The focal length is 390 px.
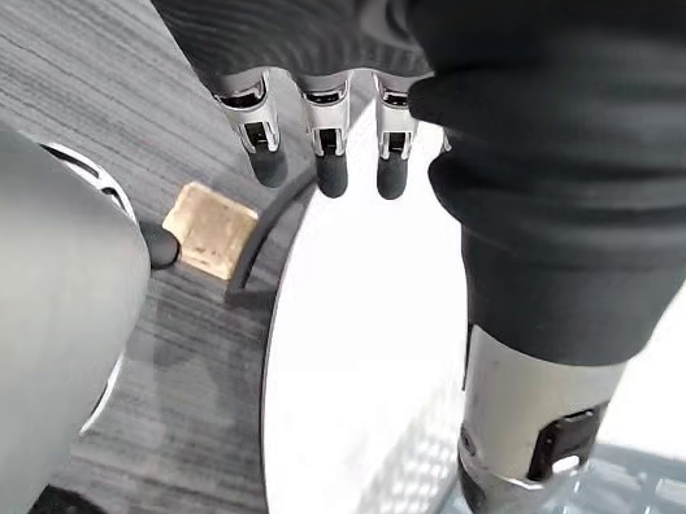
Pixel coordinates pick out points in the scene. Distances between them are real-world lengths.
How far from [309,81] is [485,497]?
0.428 ft

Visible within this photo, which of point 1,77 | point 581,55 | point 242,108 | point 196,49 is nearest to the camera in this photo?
point 581,55

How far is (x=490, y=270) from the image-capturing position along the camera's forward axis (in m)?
0.063

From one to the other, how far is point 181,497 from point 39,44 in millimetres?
650

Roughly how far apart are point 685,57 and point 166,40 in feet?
2.296

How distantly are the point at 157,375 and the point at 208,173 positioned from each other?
30.0 centimetres

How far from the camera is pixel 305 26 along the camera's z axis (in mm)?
77

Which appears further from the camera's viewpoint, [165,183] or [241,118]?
[165,183]

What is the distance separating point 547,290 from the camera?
0.189 ft

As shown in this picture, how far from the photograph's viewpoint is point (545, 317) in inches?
2.33

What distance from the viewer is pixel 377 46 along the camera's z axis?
80mm

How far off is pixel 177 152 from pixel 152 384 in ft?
1.091

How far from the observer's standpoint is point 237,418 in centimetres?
58.7

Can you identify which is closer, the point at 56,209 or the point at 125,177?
the point at 56,209

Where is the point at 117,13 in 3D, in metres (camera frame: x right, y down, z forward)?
(-0.309, -0.334, 0.596)

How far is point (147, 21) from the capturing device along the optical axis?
0.605 meters

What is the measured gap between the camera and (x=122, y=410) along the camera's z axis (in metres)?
0.550

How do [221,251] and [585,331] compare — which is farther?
[221,251]

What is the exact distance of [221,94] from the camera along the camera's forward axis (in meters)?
0.129

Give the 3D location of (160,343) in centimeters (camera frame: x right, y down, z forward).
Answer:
(-25.7, 12.3, 56.7)

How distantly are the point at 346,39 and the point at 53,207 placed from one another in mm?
127

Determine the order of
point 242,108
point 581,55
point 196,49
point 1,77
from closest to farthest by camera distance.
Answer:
point 581,55 < point 196,49 < point 242,108 < point 1,77

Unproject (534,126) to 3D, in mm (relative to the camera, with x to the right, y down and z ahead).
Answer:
(23, -16, 48)
